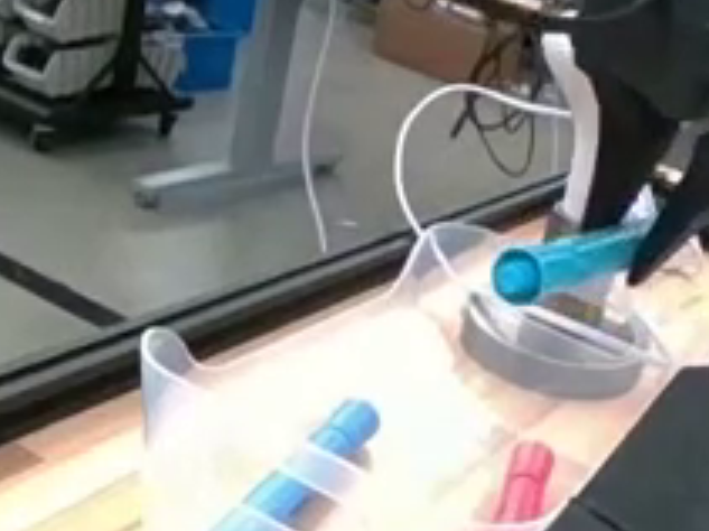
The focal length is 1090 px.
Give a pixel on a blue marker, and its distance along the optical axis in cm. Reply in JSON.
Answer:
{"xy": [294, 475], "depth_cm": 32.4}

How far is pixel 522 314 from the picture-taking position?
556 millimetres

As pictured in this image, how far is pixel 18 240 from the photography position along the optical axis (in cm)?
266.5

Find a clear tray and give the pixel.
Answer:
[226, 465]

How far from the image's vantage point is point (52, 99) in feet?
10.621

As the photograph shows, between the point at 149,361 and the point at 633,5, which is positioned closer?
the point at 633,5

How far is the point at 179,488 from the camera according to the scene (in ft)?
1.158

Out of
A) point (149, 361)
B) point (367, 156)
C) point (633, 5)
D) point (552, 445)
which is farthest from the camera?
point (367, 156)

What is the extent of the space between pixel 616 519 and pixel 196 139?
11.456 feet

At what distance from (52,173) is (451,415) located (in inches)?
107.04

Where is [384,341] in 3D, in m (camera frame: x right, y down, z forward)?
(0.017, 0.037, 0.554)

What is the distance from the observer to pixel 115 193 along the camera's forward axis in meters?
3.012

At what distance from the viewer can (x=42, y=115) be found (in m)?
3.200

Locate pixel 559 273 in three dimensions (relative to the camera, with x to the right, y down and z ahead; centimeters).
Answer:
(6.3, 0.3, 33.2)

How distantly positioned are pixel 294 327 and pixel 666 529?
0.481 m

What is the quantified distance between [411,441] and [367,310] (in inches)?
4.66

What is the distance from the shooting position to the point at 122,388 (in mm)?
473

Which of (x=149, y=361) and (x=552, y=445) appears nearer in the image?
(x=149, y=361)

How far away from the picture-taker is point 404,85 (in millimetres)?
4393
